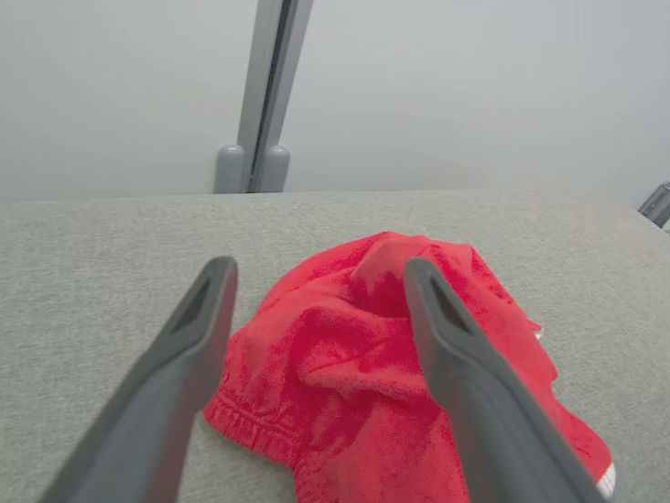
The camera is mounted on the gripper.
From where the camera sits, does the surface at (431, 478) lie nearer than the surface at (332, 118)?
Yes.

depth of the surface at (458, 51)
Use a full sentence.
The estimated depth of the surface at (458, 51) from the camera is 645 mm.

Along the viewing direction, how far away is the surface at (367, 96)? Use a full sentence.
Seen from the camera, the surface at (367, 96) lies at a depth of 651 mm.

